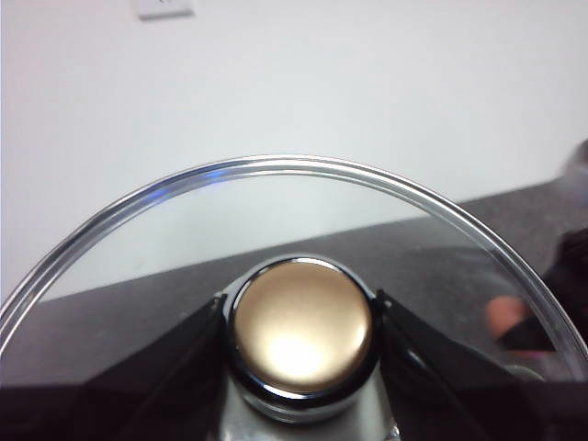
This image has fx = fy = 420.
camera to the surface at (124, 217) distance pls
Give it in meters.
0.197

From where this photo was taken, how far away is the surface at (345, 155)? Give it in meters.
0.888

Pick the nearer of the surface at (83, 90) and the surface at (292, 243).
surface at (83, 90)

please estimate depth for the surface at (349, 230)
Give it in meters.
0.966

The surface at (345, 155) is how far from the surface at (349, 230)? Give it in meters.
0.179

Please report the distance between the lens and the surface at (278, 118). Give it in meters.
0.816

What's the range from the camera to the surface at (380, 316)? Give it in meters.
0.112

